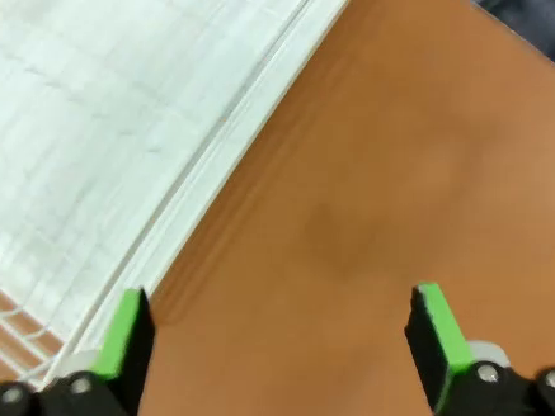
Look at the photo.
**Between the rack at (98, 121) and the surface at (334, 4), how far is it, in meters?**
0.222

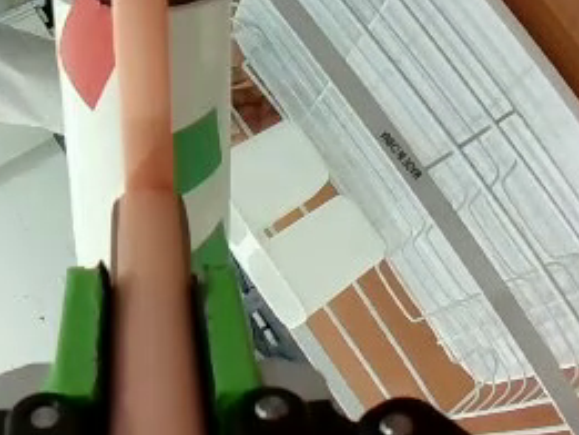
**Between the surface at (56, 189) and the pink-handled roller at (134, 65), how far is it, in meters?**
5.033

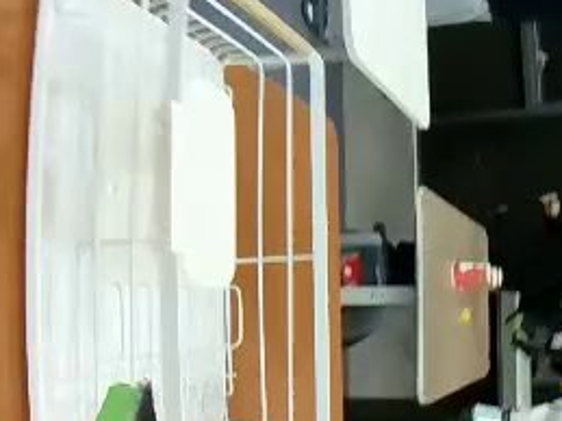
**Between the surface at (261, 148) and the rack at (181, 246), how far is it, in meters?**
0.375

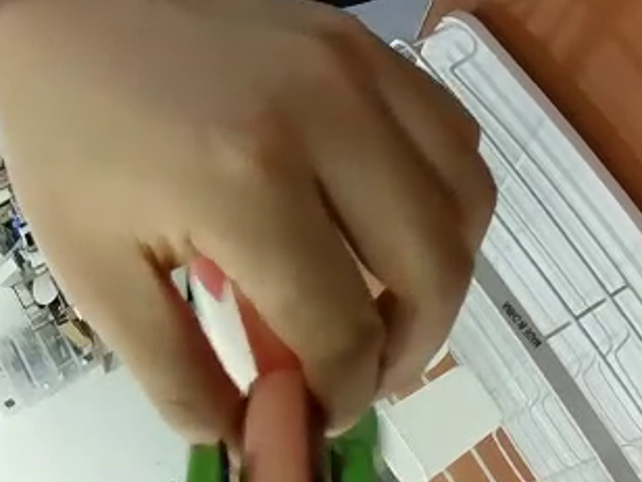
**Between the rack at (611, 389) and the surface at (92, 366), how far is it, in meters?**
4.730

